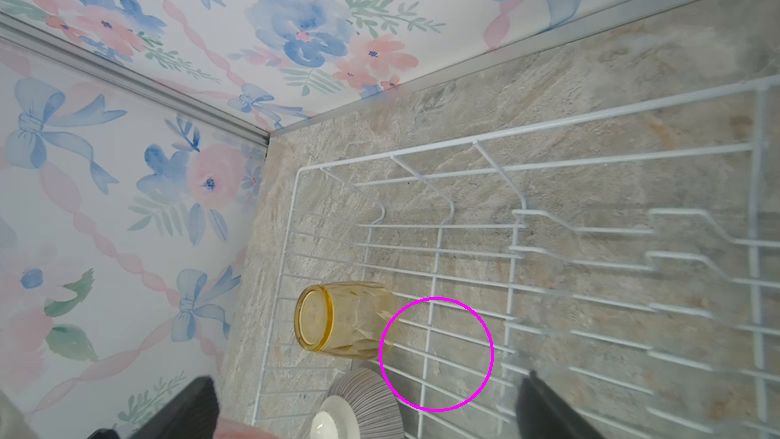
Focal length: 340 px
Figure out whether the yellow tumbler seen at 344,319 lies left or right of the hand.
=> left
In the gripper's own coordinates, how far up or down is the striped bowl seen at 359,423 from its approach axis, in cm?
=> 24.3 centimeters down
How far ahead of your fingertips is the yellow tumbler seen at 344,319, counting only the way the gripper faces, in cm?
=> around 19.1 centimeters
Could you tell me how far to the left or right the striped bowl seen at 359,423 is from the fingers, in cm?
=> 0.5 centimeters left
